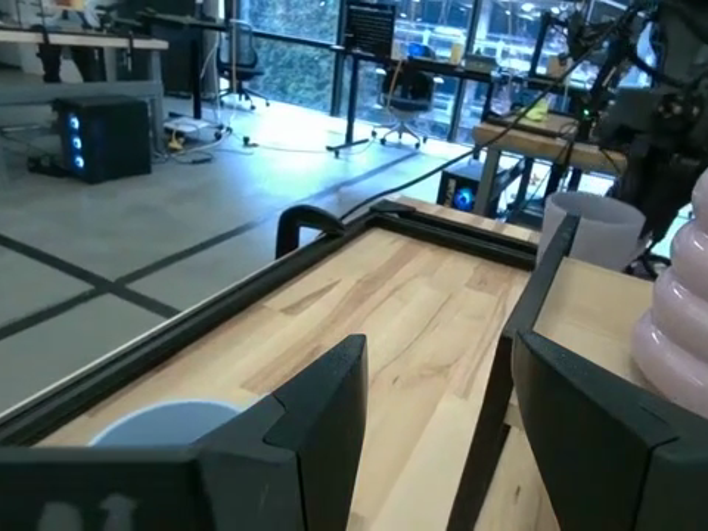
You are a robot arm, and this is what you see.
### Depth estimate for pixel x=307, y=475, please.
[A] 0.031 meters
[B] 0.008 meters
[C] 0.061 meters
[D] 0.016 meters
[C]

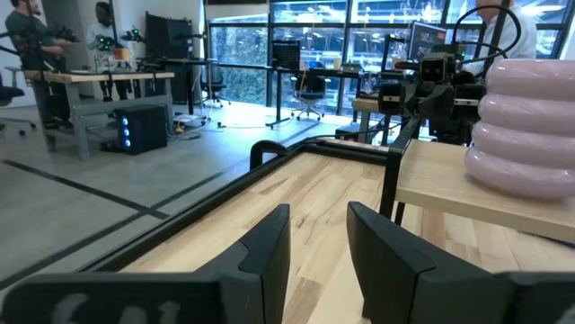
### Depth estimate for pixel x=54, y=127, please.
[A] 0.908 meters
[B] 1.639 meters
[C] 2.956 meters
[C]

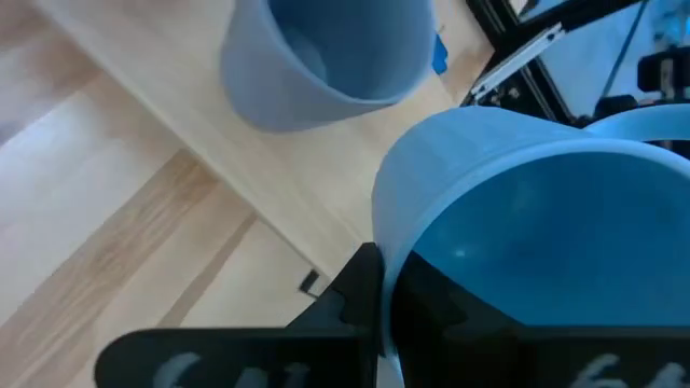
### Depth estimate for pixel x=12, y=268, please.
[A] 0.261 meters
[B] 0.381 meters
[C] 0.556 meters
[A]

